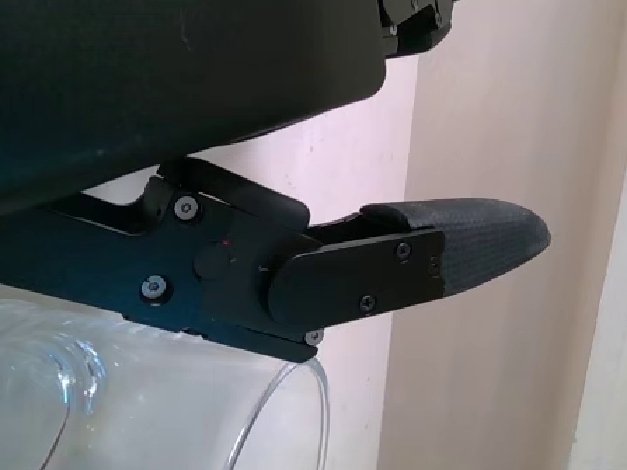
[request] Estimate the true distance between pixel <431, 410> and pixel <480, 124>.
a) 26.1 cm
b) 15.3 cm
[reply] a) 26.1 cm
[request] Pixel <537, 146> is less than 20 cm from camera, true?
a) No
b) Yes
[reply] a) No
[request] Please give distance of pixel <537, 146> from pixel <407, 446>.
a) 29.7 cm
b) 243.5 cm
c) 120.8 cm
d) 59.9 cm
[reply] a) 29.7 cm
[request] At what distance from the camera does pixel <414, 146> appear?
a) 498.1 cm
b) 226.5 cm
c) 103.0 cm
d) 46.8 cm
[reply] d) 46.8 cm
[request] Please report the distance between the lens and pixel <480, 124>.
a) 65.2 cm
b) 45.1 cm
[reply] b) 45.1 cm
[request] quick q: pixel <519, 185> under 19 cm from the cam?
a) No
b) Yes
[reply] a) No
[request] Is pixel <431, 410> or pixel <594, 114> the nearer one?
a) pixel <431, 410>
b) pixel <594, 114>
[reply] b) pixel <594, 114>
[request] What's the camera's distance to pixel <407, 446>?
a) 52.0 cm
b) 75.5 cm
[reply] a) 52.0 cm
